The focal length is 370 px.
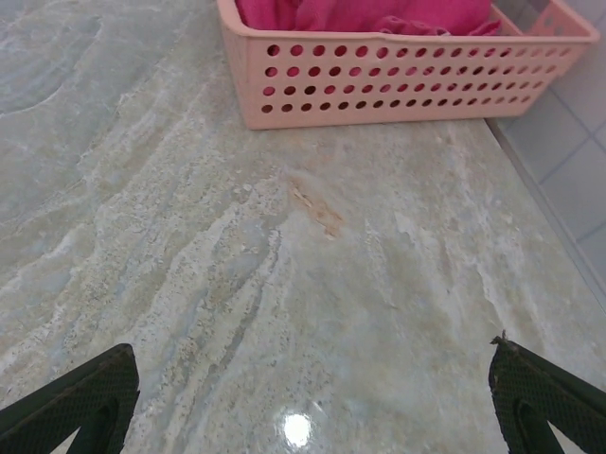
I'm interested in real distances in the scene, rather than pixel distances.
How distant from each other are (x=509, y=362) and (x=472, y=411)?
0.442 feet

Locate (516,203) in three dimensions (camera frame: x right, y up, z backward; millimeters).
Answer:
(165, 19, -291)

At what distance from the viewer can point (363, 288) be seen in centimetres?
22.6

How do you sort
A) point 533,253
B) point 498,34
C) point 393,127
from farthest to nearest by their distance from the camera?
point 498,34 → point 393,127 → point 533,253

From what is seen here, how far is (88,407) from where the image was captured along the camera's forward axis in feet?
0.245

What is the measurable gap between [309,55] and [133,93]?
14.5 cm

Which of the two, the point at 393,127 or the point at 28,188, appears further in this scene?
the point at 393,127

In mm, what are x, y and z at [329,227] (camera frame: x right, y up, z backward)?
(15, 0, -247)

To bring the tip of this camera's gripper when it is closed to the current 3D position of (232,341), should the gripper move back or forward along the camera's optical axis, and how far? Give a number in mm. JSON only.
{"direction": "forward", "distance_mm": 101}

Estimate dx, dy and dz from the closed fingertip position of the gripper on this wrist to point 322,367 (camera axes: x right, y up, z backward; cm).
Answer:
(0.6, -3.9, -10.1)

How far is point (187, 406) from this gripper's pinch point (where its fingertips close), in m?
0.111

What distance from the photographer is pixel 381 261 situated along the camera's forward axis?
0.239 meters

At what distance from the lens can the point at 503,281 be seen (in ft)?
0.809

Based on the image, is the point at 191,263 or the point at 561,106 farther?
the point at 561,106

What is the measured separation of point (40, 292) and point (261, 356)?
4.75 inches

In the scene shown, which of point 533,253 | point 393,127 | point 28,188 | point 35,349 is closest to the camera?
point 35,349

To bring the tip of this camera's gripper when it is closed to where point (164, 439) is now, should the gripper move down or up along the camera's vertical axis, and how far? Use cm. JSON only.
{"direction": "down", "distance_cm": 6.1}

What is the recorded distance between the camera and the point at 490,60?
28.4 centimetres

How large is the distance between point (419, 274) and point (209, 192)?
0.483ft

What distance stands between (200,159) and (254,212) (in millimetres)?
59

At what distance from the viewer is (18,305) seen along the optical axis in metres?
0.188

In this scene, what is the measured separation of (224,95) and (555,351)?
0.975 feet

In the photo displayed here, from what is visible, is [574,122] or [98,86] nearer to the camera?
[98,86]

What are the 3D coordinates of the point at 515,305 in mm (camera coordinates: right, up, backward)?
(134, -50, -238)

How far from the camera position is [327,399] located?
0.187 meters

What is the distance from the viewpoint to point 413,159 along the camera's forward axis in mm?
300

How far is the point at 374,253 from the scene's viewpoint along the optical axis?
0.792 ft
